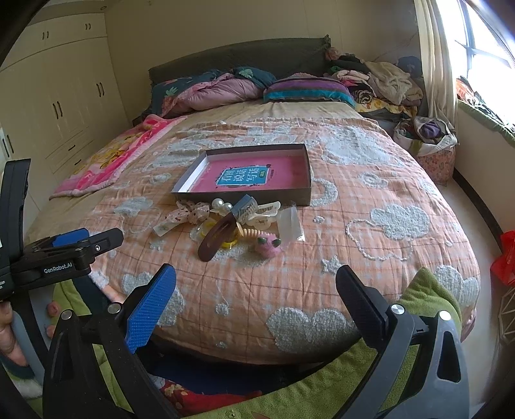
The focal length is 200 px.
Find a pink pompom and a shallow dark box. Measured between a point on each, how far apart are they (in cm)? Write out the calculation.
Pink pompom: pixel (267, 246), depth ≈ 29.3 cm
Shallow dark box: pixel (195, 185), depth ≈ 49.2 cm
Offset across the image ≈ 21.0 cm
Depth offset = 49.2 - 29.3 = 19.9 cm
Straight-line distance = √(offset across the image² + depth offset²) = √(21.0² + 19.9²) = 28.9 cm
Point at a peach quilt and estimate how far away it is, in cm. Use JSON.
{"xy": [378, 216], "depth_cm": 33.0}
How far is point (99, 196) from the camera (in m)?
0.567
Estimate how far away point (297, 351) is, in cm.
23.2
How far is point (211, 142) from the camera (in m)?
0.717
